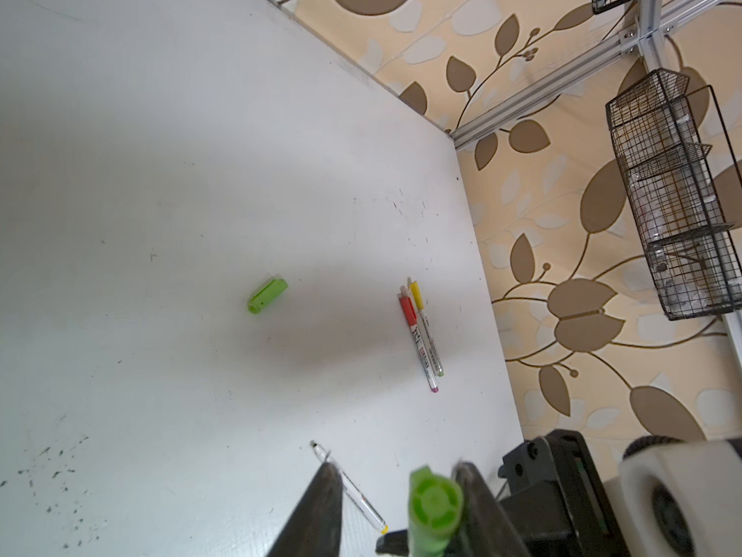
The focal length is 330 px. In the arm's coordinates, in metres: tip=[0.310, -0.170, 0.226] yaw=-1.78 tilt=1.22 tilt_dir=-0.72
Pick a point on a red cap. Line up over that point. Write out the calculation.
Red cap: at (405, 300)
Spot straight below the gripper: (134, 481)
Error right in the picture ≈ 0.255 m
Error up in the picture ≈ 0.211 m
Picture right, in the arm's axes = (cos(yaw), sin(yaw)) = (cos(-1.78), sin(-1.78)) = (-0.208, -0.978)
Picture up, in the arm's axes = (-sin(yaw), cos(yaw)) = (0.978, -0.208)
Move = error right × picture right + error up × picture up = 0.255 × (-0.208, -0.978) + 0.211 × (0.978, -0.208) = (0.153, -0.293) m
New position = tip + move = (0.310, -0.170) + (0.153, -0.293) = (0.463, -0.463) m
Length of the move = √(0.153² + (-0.293)²) = 0.331 m
Already lined up (within 0.02 m)? 0.331 ≥ 0.02, so no
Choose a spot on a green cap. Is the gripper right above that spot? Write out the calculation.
Green cap: at (266, 294)
Spot straight below the gripper: (134, 481)
Error right in the picture ≈ 0.052 m
Error up in the picture ≈ 0.139 m
Picture right, in the arm's axes = (cos(yaw), sin(yaw)) = (cos(-1.78), sin(-1.78)) = (-0.208, -0.978)
Picture up, in the arm's axes = (-sin(yaw), cos(yaw)) = (0.978, -0.208)
Move = error right × picture right + error up × picture up = 0.052 × (-0.208, -0.978) + 0.139 × (0.978, -0.208) = (0.125, -0.080) m
New position = tip + move = (0.310, -0.170) + (0.125, -0.080) = (0.435, -0.250) m
Length of the move = √(0.125² + (-0.080)²) = 0.148 m
Lined up (within 0.02 m)? 0.148 ≥ 0.02, so no
